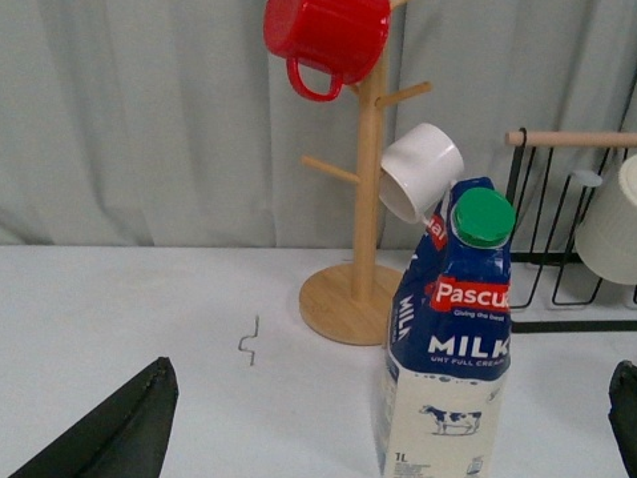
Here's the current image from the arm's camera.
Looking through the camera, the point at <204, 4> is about 48 cm away.
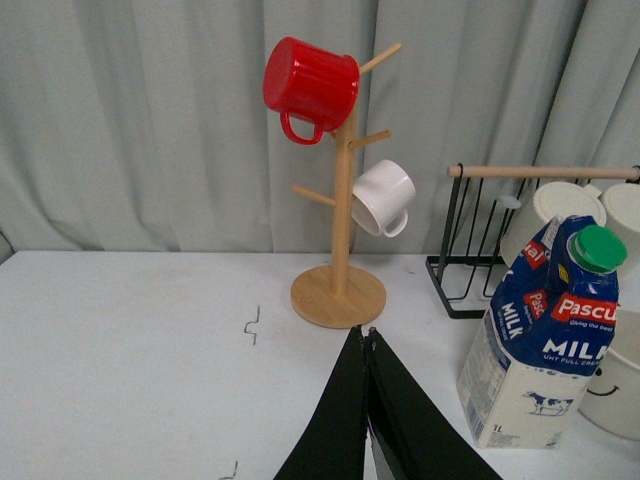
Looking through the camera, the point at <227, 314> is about 50 cm away.
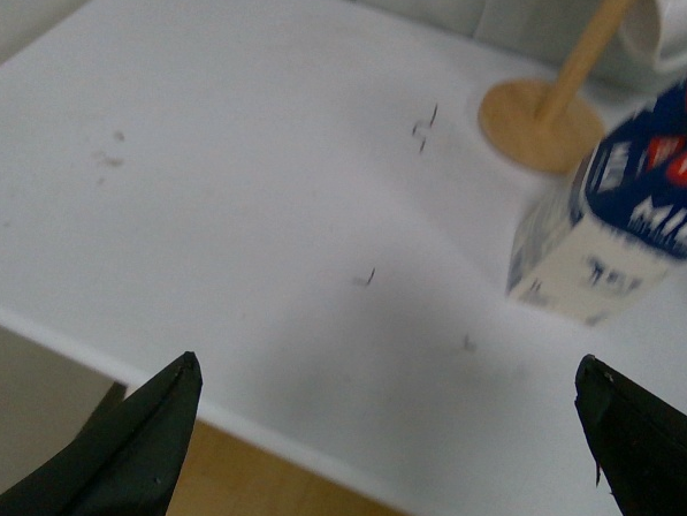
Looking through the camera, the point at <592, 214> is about 26 cm away.
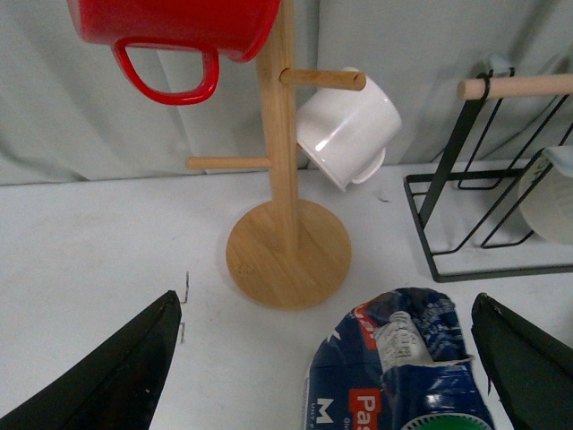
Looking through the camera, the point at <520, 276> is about 35 cm away.
